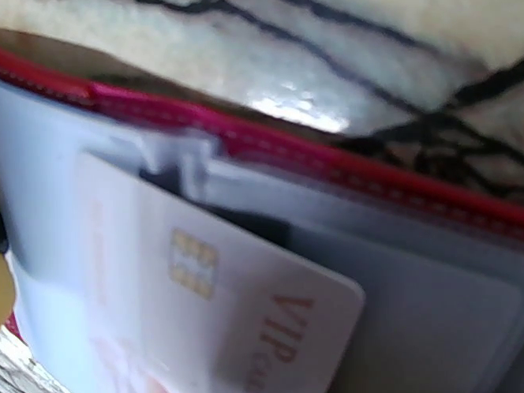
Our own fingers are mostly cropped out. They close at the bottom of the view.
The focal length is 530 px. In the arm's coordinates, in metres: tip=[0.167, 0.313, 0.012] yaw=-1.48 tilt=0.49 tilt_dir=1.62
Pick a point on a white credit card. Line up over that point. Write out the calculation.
White credit card: pixel (242, 321)
Going straight down, the gripper lands at: (268, 385)
Gap right in the picture ≈ -0.006 m
Gap up in the picture ≈ 0.017 m
Picture right, in the arm's axes = (cos(yaw), sin(yaw)) = (cos(-1.48), sin(-1.48)) = (0.091, -0.996)
Picture up, in the arm's axes = (-sin(yaw), cos(yaw)) = (0.996, 0.091)
Move = gap right × picture right + gap up × picture up = -0.006 × (0.091, -0.996) + 0.017 × (0.996, 0.091) = (0.016, 0.008) m
New position = tip + move = (0.167, 0.313) + (0.016, 0.008) = (0.183, 0.321) m
Length of the move = √(0.016² + 0.008²) = 0.018 m
Lined up before the move (within 0.02 m)? 0.018 < 0.02, so yes
